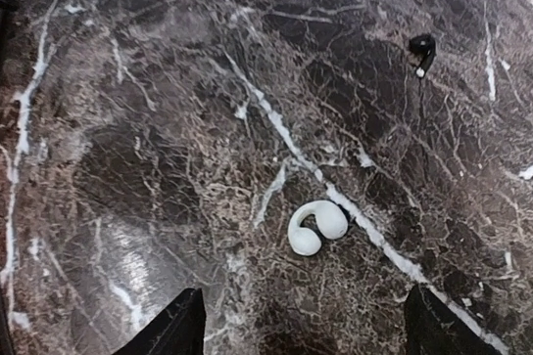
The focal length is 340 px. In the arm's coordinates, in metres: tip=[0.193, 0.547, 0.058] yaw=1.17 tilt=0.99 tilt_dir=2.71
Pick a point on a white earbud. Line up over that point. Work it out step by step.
White earbud: at (331, 222)
Spot straight below the gripper: (300, 311)
Gap right in the picture ≈ 0.012 m
Gap up in the picture ≈ 0.038 m
Picture right, in the arm's axes = (cos(yaw), sin(yaw)) = (cos(1.17), sin(1.17)) = (0.390, 0.921)
Picture up, in the arm's axes = (-sin(yaw), cos(yaw)) = (-0.921, 0.390)
Move = gap right × picture right + gap up × picture up = 0.012 × (0.390, 0.921) + 0.038 × (-0.921, 0.390) = (-0.030, 0.026) m
Goal = tip + move = (0.193, 0.547) + (-0.030, 0.026) = (0.163, 0.573) m
Length of the move = √((-0.030)² + 0.026²) = 0.040 m
Lined up already (within 0.02 m)? 0.040 ≥ 0.02, so no
